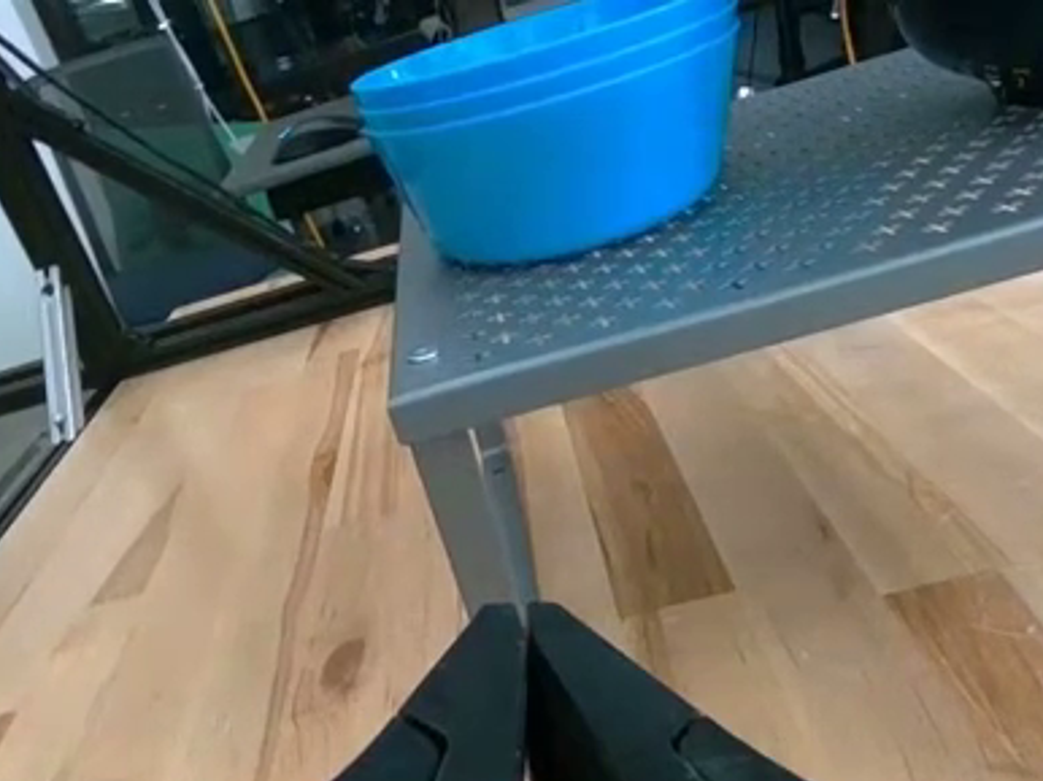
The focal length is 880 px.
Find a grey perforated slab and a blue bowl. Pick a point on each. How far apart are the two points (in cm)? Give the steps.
Grey perforated slab: at (906, 193), depth ≈ 23.4 cm
Blue bowl: at (552, 177), depth ≈ 23.9 cm
Gap in the image plane ≈ 9.5 cm
Depth gap = 23.9 − 23.4 = 0.5 cm
Straight-line distance = √(gap in the image plane² + depth gap²) = √(9.5² + 0.5²) = 9.5 cm
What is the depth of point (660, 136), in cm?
23.2
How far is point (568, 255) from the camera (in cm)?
26.3
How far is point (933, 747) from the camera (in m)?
0.246
